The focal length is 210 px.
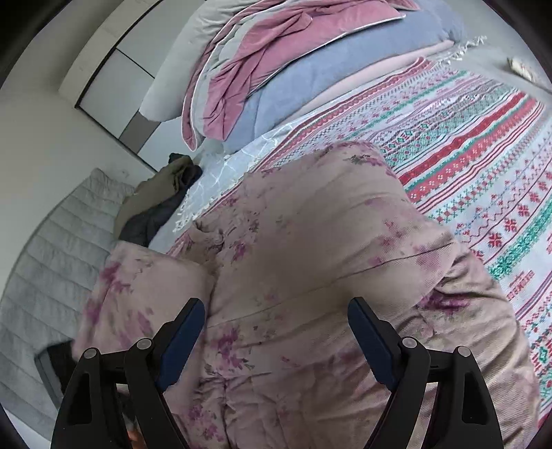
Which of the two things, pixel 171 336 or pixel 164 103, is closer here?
pixel 171 336

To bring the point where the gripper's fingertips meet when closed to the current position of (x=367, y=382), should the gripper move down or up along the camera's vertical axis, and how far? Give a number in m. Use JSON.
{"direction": "down", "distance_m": 0.050}

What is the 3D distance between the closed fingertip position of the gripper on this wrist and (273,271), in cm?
5.3

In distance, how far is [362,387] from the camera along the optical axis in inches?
4.05

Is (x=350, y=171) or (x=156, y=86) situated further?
(x=156, y=86)

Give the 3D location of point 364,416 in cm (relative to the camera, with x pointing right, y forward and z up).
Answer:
(5.5, 9.0, -10.7)

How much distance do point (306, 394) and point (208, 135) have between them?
0.57 metres

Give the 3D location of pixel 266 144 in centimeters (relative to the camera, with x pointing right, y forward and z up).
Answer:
(-2.4, 47.8, 23.5)

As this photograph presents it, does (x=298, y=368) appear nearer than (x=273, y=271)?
Yes

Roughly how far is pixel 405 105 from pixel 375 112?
0.195 feet

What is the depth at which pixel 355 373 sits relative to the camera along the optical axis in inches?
4.40

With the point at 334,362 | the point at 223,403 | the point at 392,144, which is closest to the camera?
the point at 334,362

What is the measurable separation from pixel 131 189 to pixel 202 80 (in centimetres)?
127.3

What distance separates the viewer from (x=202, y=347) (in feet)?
0.64

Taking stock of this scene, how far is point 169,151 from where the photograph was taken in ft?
5.58

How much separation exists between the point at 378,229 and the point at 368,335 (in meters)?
0.07

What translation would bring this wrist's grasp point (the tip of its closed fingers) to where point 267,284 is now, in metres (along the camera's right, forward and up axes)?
(-0.009, 0.048, 0.001)

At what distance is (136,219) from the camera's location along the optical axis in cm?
76.6

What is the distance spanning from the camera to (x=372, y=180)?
0.16m

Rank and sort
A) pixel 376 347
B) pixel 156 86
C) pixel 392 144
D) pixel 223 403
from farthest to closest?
pixel 156 86 > pixel 392 144 > pixel 223 403 > pixel 376 347

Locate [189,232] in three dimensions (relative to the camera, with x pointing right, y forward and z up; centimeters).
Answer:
(-18.3, 42.6, 2.1)

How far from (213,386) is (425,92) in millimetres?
545

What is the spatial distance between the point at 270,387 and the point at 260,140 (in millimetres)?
510

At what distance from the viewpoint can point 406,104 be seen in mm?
255

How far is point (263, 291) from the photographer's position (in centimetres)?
17.7

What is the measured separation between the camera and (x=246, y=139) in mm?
507

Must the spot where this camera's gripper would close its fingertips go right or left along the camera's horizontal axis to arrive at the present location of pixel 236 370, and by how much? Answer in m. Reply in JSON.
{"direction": "left", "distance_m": 0.036}
